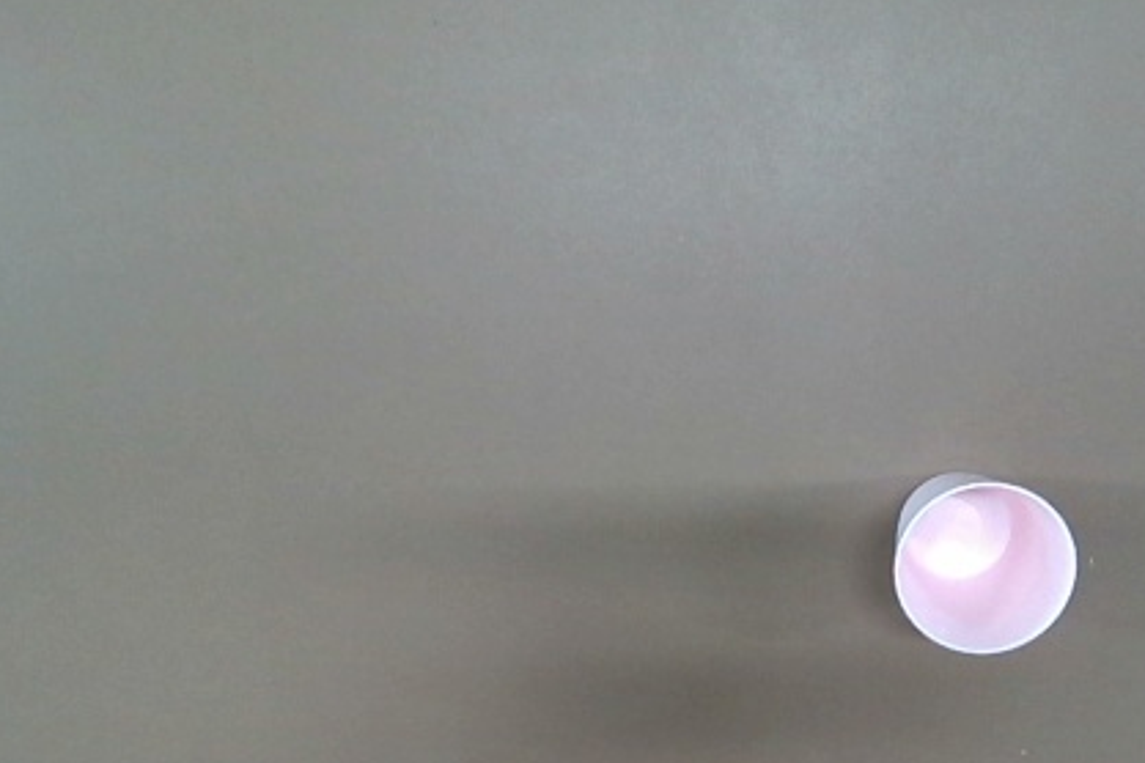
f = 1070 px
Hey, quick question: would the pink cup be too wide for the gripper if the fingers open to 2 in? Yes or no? yes
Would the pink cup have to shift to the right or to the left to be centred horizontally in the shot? left
